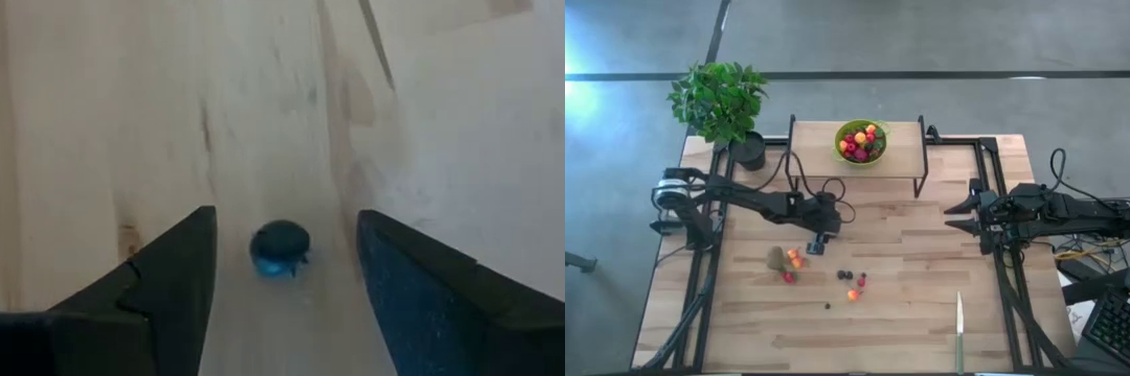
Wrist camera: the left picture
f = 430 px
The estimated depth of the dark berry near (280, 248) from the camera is 11.0 centimeters.
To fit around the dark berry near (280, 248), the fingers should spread 1.5 centimeters.
